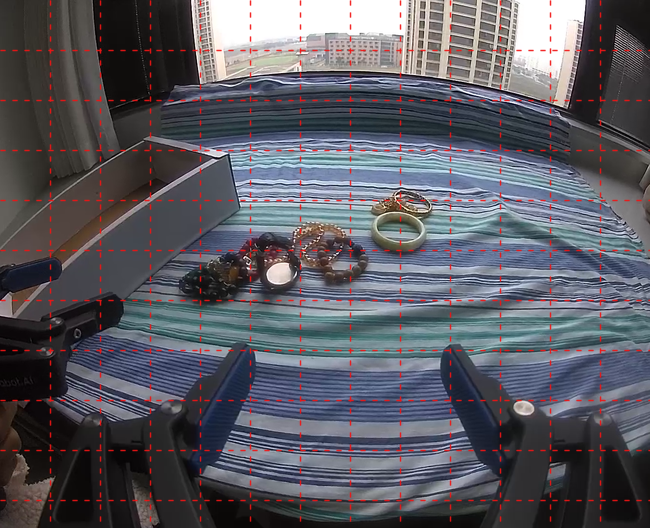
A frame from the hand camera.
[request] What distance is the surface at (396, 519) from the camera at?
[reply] 17.7 centimetres
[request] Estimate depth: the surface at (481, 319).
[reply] 30.7 centimetres
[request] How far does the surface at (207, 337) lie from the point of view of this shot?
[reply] 31.0 centimetres
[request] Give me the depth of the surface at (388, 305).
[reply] 33.0 centimetres
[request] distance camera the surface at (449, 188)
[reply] 50.4 centimetres
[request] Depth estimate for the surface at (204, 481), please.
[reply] 20.0 centimetres
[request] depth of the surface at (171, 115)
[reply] 74.2 centimetres
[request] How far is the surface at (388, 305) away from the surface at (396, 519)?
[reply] 22.8 centimetres
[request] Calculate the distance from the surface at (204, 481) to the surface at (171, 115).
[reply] 91.1 centimetres
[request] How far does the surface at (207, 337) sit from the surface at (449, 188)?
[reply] 46.3 centimetres
